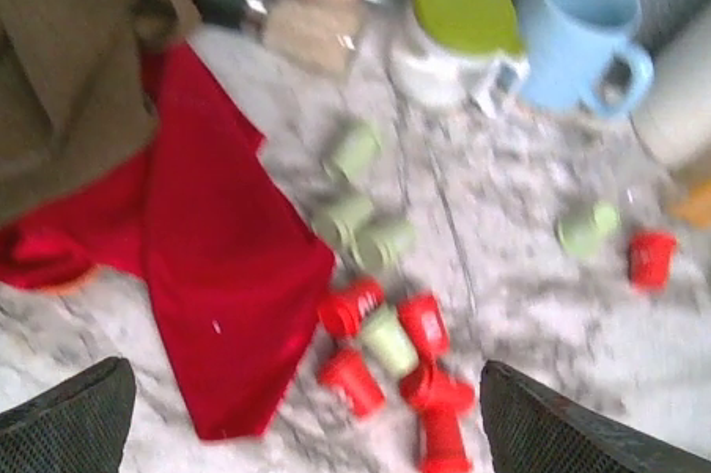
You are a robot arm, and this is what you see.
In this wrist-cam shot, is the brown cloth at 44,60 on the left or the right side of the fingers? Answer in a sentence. In this image, the brown cloth at 44,60 sits on the gripper's left.
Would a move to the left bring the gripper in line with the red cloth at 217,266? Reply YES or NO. YES
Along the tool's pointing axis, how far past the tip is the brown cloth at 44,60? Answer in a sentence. Moving straight along its axis, the tool tip reaches the level of the brown cloth at 44,60 after 0.288 m.
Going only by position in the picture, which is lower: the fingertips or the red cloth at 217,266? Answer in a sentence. In the picture, the fingertips appear lower than the red cloth at 217,266.
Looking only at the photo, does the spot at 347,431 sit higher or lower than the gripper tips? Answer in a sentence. The spot at 347,431 is lower in the photo.
